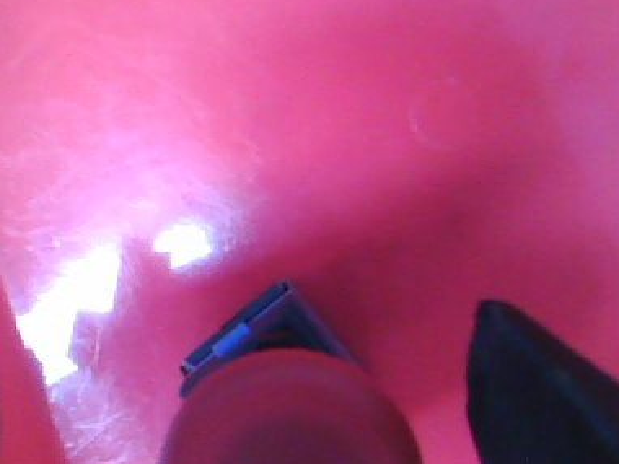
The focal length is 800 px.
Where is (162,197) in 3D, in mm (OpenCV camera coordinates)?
(-36, -8, 192)

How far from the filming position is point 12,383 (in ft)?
0.603

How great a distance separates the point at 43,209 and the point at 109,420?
0.053 m

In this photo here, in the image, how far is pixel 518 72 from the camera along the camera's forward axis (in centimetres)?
19.3

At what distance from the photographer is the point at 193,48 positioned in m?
0.191

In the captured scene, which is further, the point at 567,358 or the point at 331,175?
the point at 331,175

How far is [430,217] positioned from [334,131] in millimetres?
30

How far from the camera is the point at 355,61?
19.2cm

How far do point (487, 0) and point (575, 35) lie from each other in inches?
0.86

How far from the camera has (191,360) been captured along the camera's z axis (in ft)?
0.594

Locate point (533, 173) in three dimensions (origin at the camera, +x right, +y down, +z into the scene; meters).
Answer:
(0.052, -0.014, 0.195)

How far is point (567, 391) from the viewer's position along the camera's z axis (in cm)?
9.3

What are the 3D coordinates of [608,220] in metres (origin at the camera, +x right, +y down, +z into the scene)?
(0.069, -0.003, 0.196)

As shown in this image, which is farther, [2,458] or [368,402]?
[2,458]

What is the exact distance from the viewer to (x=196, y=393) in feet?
0.400

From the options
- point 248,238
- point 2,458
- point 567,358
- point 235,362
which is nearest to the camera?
point 567,358

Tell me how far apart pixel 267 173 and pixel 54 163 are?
52 mm

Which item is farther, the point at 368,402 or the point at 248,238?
the point at 248,238

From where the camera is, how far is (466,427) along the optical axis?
19.7 cm

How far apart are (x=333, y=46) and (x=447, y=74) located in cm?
2.8

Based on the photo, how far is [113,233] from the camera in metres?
0.192

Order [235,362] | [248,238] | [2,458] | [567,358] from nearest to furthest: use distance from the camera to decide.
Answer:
[567,358] → [235,362] → [2,458] → [248,238]

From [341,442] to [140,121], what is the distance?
0.103m
